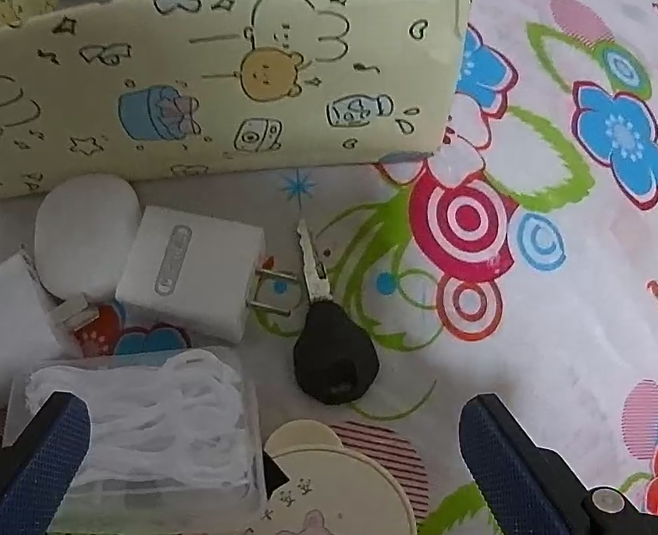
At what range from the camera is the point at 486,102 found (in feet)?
0.763

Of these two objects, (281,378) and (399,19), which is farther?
(281,378)

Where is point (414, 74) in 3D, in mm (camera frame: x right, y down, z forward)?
(30, -64, 151)

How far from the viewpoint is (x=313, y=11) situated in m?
0.122

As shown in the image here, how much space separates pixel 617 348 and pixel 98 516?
22.4cm

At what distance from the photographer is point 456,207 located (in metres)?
0.209

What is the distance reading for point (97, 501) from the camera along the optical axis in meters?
0.132

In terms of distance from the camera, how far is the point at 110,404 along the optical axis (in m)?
0.142

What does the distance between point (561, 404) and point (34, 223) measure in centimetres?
24.5

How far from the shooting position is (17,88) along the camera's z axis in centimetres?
12.4

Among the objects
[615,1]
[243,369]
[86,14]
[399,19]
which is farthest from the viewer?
[615,1]

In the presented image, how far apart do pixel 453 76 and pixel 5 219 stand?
20.2 centimetres

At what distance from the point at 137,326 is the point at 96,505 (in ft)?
0.239

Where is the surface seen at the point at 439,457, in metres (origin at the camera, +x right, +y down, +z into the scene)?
(0.044, 0.072, 0.171)

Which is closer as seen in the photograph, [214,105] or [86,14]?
[86,14]

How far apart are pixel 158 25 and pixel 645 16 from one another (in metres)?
0.385

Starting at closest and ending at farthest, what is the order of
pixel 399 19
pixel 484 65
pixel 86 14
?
pixel 86 14 < pixel 399 19 < pixel 484 65

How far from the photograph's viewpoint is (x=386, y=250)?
0.198 meters

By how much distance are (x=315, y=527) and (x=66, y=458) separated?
9.5 cm

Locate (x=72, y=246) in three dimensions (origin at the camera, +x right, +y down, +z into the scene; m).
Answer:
(-0.100, -0.008, 0.169)

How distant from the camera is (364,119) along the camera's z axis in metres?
0.171

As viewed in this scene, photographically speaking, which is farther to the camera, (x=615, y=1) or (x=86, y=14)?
(x=615, y=1)

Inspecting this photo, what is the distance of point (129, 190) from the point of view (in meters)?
0.181
